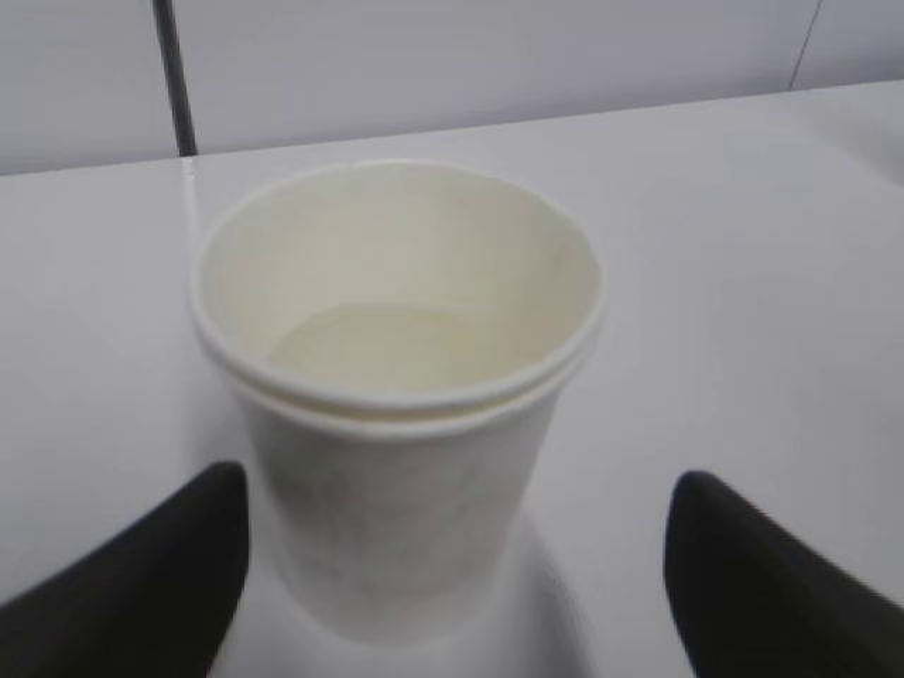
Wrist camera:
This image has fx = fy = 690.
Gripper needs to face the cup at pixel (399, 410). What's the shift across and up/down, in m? left: 0.009 m, up: 0.029 m
